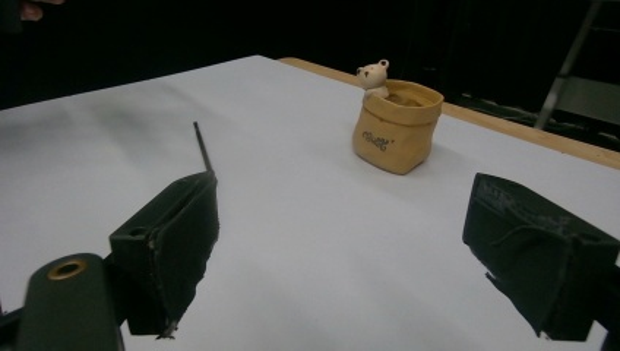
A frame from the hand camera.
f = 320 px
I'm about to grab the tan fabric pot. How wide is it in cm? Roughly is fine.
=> around 8 centimetres
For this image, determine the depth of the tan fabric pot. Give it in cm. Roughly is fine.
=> around 30 centimetres
